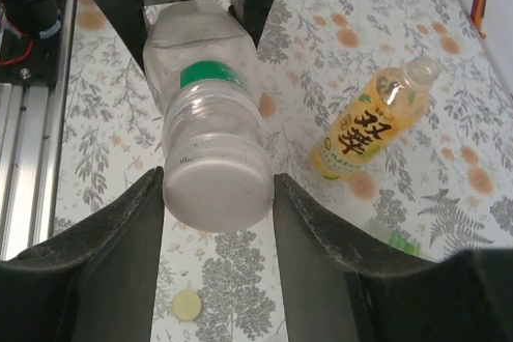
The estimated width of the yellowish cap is 30mm.
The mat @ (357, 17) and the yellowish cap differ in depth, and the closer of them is the yellowish cap.
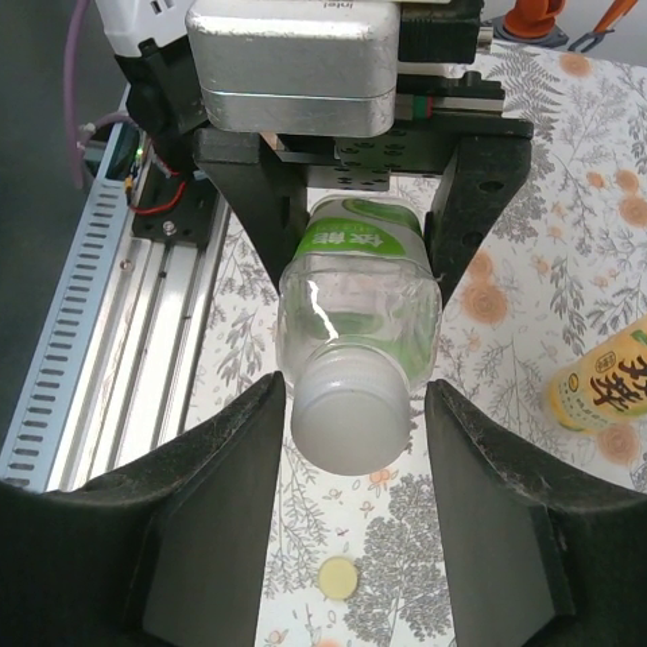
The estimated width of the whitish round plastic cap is 30mm.
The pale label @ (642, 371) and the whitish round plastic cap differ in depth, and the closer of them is the whitish round plastic cap.
